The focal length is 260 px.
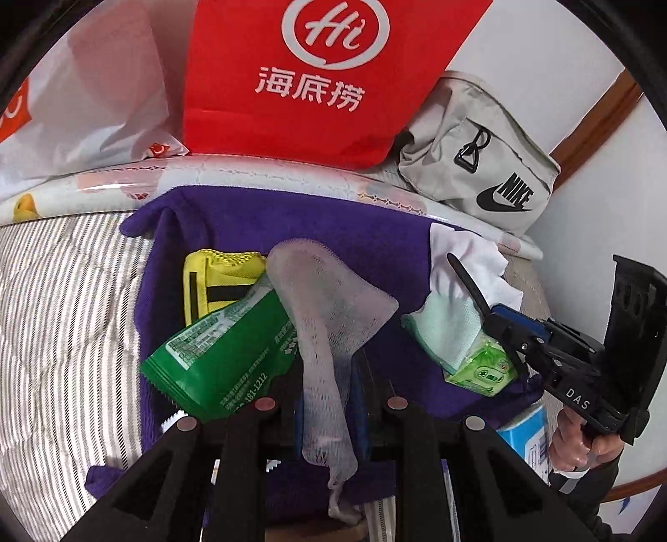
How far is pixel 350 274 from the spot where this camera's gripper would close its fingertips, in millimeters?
44

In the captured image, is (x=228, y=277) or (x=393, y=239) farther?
(x=393, y=239)

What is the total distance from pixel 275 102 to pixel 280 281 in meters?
0.175

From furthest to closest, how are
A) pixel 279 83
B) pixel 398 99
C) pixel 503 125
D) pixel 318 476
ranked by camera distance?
pixel 503 125 → pixel 398 99 → pixel 279 83 → pixel 318 476

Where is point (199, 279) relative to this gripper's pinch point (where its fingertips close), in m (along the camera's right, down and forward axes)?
(-0.079, -0.041, 0.011)

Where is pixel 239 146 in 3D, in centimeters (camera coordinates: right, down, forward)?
(-9.0, -14.3, 21.6)

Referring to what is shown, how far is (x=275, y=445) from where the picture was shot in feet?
0.212

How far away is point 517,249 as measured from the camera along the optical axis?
346 millimetres

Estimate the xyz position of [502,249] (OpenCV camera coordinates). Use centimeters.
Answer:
(27.4, -6.3, 33.4)

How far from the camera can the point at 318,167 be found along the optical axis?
0.719ft

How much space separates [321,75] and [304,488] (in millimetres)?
302

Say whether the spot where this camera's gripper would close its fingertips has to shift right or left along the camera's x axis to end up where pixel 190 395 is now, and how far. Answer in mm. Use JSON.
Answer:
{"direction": "left", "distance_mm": 54}

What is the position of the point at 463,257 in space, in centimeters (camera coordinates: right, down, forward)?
(11.8, -2.8, 20.1)

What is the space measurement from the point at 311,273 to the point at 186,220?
3.85 inches

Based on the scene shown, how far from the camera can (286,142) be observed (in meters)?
0.222

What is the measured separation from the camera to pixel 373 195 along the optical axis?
0.217 meters

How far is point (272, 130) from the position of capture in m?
0.207

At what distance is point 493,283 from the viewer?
0.192 m

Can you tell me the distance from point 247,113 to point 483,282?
0.260 meters

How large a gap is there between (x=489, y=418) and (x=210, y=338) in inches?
8.59

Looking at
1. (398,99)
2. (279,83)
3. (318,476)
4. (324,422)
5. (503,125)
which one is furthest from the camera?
(503,125)

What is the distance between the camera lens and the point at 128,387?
0.116 meters

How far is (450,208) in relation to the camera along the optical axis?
0.273 m

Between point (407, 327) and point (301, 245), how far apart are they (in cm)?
12.0

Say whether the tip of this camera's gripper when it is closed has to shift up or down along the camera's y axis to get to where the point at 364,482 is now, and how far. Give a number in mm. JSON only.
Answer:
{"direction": "down", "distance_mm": 76}

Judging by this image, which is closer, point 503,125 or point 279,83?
point 279,83

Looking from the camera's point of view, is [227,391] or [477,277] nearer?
[227,391]
